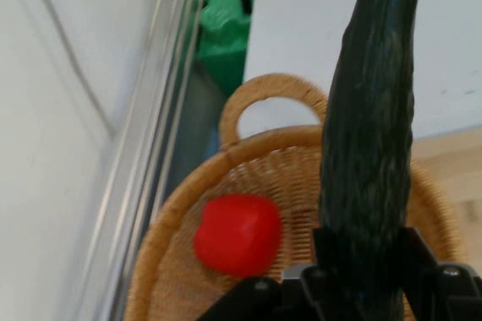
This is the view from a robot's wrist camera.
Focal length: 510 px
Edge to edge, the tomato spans 7 cm.
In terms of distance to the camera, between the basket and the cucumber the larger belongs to the basket.
